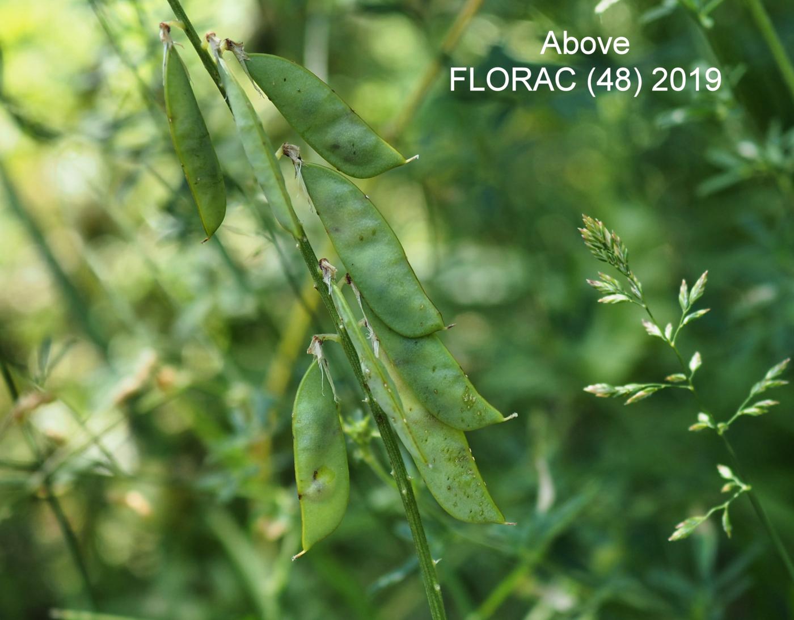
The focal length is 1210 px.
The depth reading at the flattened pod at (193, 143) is 12 centimeters.
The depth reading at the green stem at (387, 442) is 12 centimeters.
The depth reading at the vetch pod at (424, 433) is 12 centimeters.
